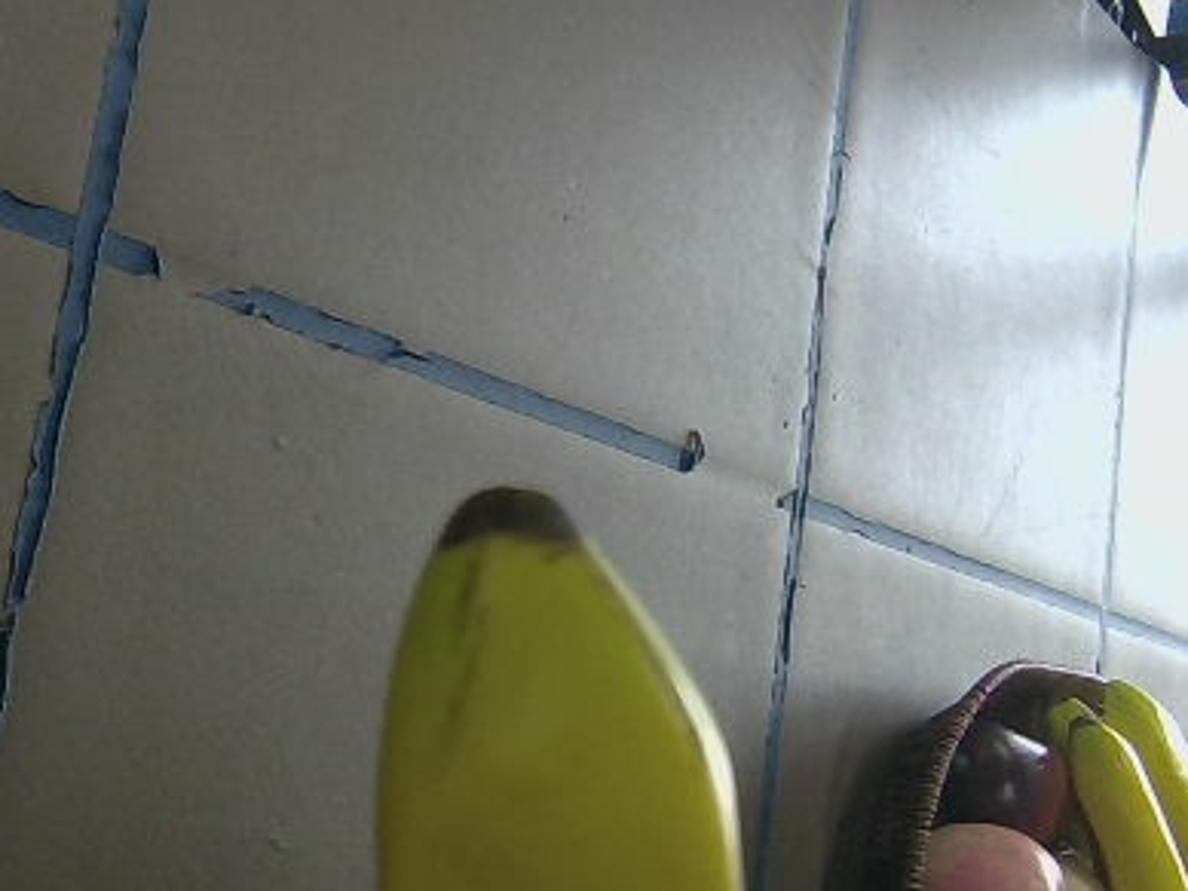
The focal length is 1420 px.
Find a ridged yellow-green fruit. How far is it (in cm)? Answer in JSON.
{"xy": [555, 803], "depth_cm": 11.3}
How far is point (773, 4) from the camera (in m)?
0.658
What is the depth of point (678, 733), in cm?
11.9
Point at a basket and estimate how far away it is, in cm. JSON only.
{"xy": [1011, 690], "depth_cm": 75.7}
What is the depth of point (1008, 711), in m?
0.765
